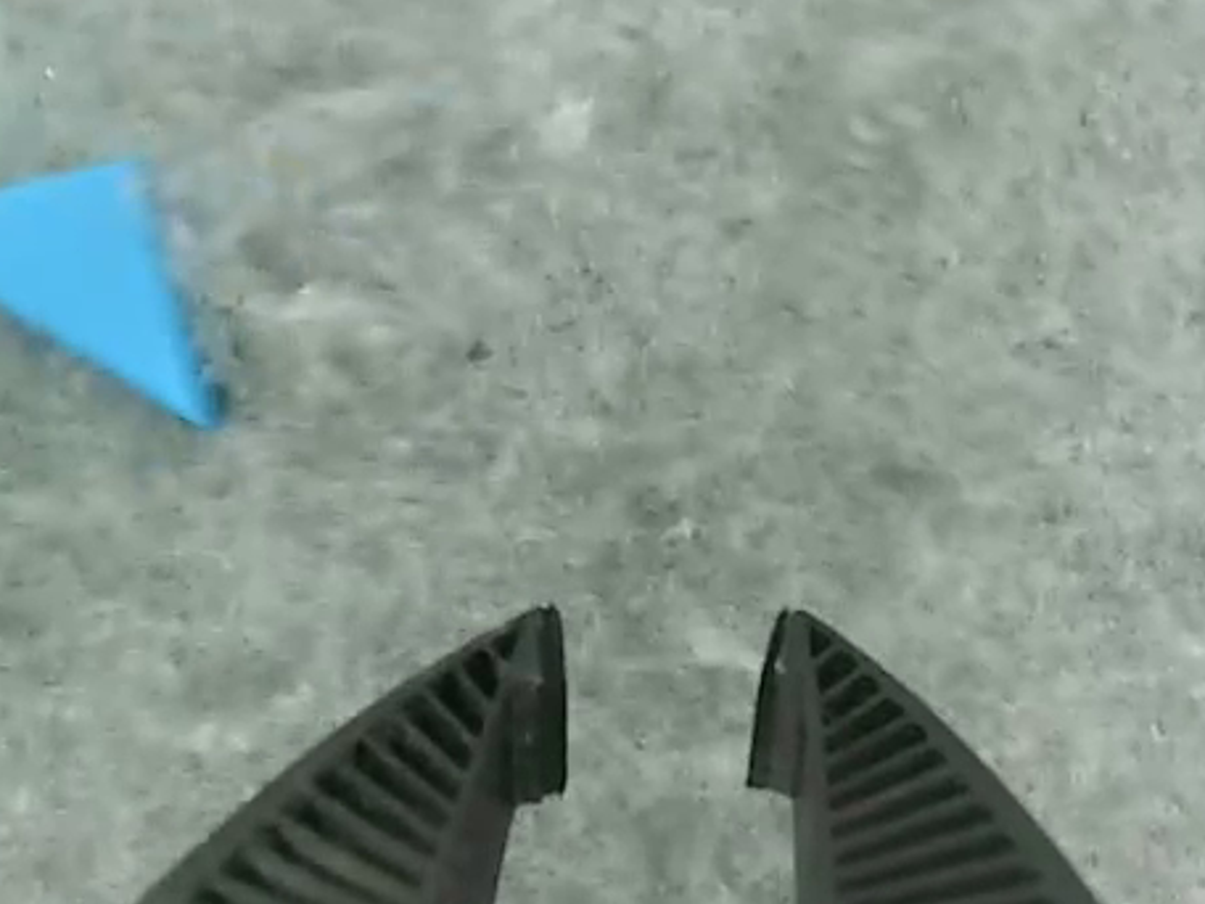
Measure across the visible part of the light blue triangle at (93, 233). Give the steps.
Actual span ≈ 2.3 cm
Edges: (37, 328), (134, 164)
Span in the image = sqrt((134 - 37)^2 + (328 - 164)^2) = 191 px
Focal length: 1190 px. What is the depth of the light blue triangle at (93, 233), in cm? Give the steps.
Depth = focal length * actual span / span in the image = 1190 * 2.3 / 191 = 14.3 cm
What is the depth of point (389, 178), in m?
0.162
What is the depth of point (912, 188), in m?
0.178
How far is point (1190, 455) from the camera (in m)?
0.184
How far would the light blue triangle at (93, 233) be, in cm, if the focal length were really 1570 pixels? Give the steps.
Depth = focal length * actual span / span in the image = 1570 * 2.3 / 191 = 18.9 cm
